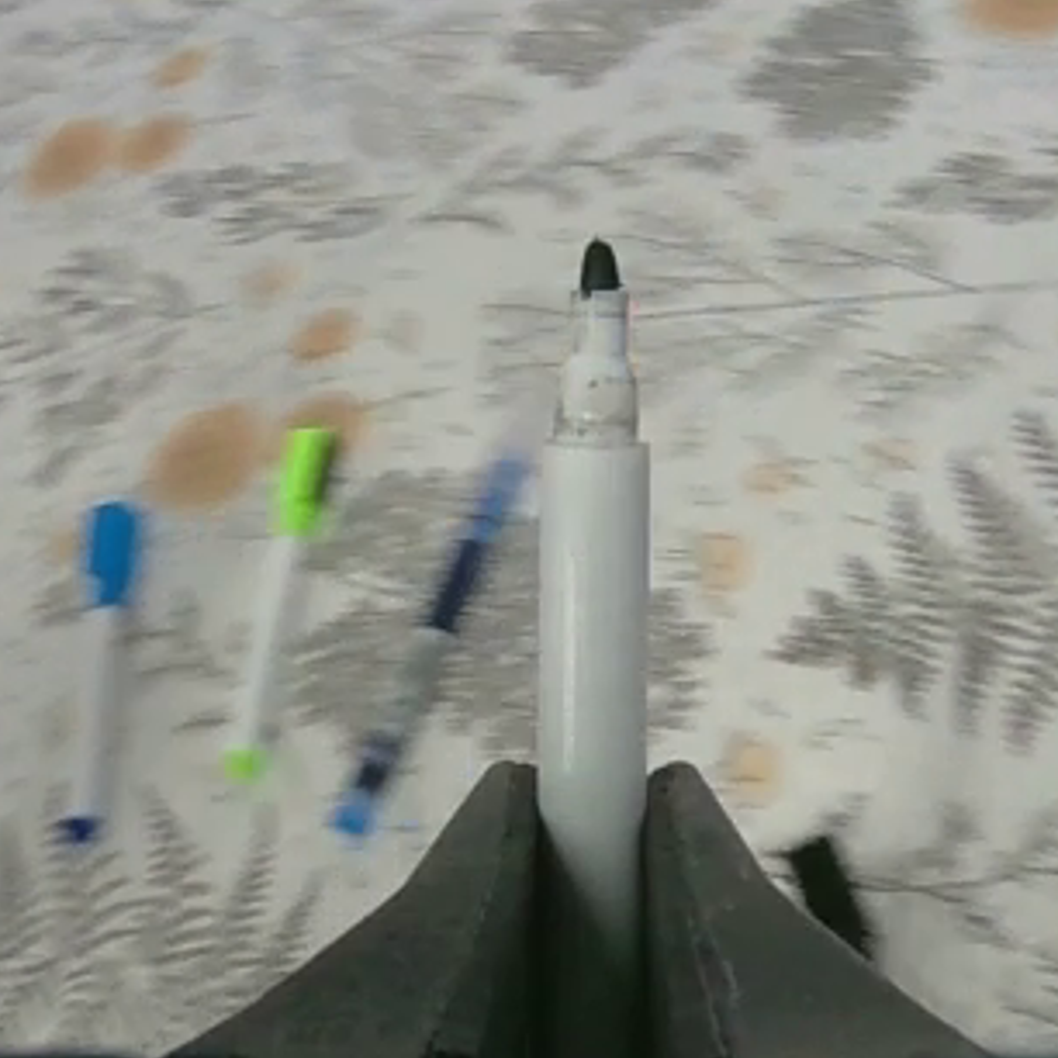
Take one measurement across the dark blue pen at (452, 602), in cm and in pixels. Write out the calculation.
True size ≈ 11.7 cm
Edge pixels: (347, 835), (521, 451)
Apparent size = √((521 − 347)² + (835 − 451)²) = 422 px
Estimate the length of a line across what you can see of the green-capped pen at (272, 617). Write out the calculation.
True size ≈ 10.5 cm
Edge pixels: (236, 775), (317, 428)
Apparent size = √((317 − 236)² + (775 − 428)²) = 356 px
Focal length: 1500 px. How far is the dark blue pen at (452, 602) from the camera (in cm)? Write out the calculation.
Depth = focal length × true size ÷ apparent size = 1500 × 11.7 ÷ 422 = 41.6 cm
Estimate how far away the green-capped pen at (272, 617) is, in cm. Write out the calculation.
Depth = focal length × true size ÷ apparent size = 1500 × 10.5 ÷ 356 = 44.2 cm
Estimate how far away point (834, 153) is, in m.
0.438
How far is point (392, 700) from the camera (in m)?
0.404
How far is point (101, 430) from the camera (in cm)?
49.5
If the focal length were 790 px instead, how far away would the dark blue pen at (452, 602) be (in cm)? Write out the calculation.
Depth = focal length × true size ÷ apparent size = 790 × 11.7 ÷ 422 = 21.9 cm
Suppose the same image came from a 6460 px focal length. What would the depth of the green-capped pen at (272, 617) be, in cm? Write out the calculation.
Depth = focal length × true size ÷ apparent size = 6460 × 10.5 ÷ 356 = 190.5 cm
